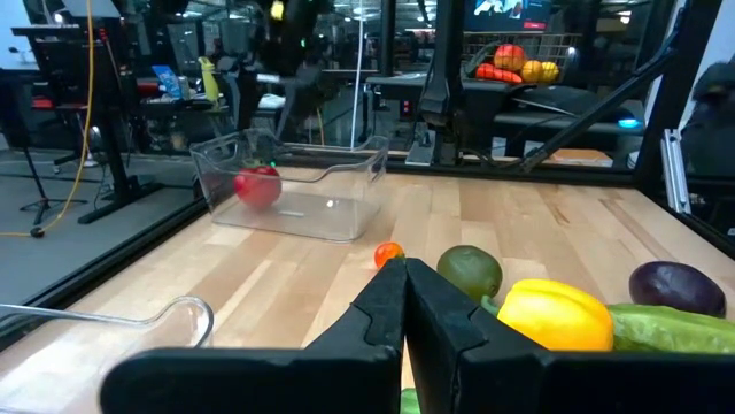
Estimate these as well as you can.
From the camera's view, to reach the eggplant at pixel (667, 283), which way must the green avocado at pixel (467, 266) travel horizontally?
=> right
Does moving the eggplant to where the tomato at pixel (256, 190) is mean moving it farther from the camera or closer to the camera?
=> farther
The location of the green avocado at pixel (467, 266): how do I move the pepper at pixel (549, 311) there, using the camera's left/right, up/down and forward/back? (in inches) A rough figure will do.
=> left 1 in / up 1 in / forward 4 in
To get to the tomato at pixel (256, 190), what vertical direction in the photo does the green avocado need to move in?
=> up
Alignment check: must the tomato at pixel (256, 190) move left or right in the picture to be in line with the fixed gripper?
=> right
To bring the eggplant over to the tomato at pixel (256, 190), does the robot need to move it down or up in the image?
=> up
